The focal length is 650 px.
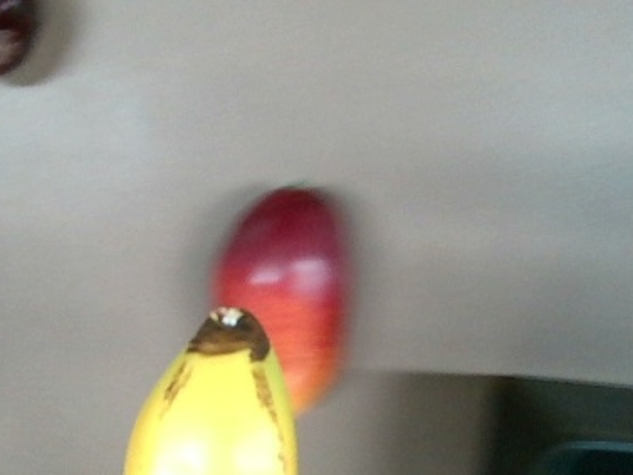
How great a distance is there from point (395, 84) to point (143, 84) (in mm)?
129

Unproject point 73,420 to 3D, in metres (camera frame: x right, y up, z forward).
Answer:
(-0.142, -0.106, 0.359)

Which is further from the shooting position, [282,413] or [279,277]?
[279,277]

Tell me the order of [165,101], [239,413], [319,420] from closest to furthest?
[239,413] → [165,101] → [319,420]

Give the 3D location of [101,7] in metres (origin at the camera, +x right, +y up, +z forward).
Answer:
(-0.110, 0.117, 0.333)

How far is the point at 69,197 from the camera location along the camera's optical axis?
34.4 centimetres

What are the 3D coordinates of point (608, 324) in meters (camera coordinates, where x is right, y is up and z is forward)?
(0.155, -0.047, 0.360)

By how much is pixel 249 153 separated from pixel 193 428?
0.238m

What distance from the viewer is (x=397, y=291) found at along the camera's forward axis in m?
0.355

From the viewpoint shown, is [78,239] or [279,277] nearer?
[279,277]

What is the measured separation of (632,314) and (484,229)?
0.092 m

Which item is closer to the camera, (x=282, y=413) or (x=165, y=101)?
(x=282, y=413)

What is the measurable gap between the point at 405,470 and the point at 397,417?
0.110 ft

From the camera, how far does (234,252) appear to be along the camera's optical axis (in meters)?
0.297

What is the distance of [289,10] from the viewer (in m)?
0.336

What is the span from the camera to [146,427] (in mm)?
124

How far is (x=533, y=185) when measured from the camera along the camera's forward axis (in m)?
0.350

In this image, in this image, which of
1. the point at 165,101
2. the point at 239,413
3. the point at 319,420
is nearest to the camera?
the point at 239,413

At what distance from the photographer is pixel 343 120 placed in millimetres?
343

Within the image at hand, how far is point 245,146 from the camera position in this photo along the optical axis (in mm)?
343

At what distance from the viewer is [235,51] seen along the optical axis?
33.7cm

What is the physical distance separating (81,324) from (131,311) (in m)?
0.030

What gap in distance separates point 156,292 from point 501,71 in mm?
211
